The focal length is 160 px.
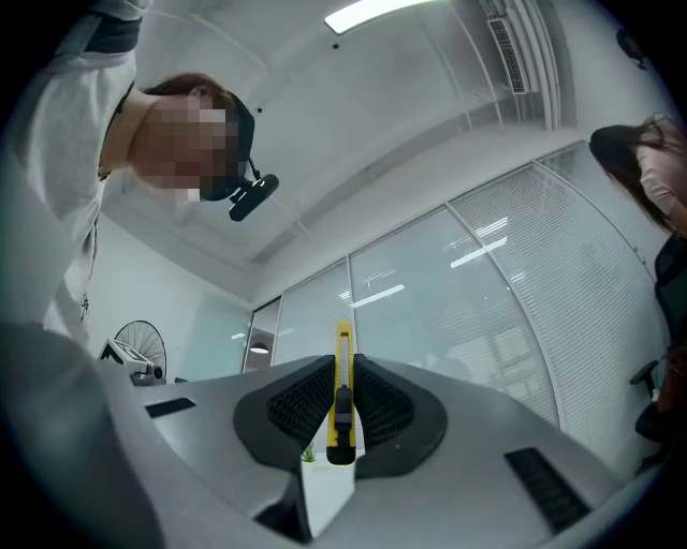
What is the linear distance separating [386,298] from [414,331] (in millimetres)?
330

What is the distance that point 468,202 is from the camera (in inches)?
43.59

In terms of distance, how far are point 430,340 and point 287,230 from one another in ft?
8.216

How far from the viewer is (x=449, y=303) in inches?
35.31

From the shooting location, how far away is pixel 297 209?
228.1 centimetres

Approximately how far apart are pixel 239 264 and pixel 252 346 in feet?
5.064

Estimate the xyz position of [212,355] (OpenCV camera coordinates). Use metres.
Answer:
(-1.809, 1.087, 1.704)

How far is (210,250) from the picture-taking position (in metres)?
2.335

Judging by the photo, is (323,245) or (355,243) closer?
(355,243)

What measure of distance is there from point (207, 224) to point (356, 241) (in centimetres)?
268.0

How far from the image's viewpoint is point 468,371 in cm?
65.6

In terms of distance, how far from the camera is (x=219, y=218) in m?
2.269

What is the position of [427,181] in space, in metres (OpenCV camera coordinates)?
(0.899, -1.025, 1.505)

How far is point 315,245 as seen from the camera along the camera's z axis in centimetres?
222.6

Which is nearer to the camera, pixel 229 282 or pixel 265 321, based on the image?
pixel 265 321

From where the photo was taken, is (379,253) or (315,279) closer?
(379,253)

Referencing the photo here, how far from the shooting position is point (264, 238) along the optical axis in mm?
2583
